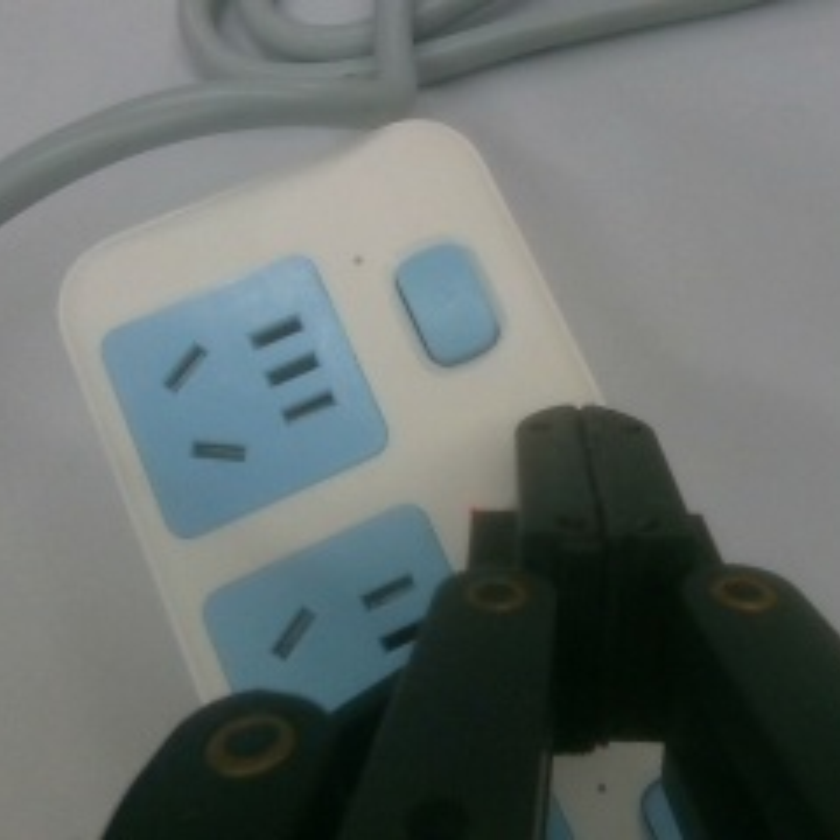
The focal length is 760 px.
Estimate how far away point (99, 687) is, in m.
0.132
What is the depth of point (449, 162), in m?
0.121
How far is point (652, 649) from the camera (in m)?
0.077
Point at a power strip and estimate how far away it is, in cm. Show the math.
Location: (323, 344)
Opposite edges: (129, 510), (568, 334)
Size in pixels = sqrt((568 - 129)^2 + (510 - 334)^2) = 473 px
Actual size: about 6.9 cm
Distance = focal length * actual size / size in pixels = 760 * 6.9 / 473 = 11.1 cm
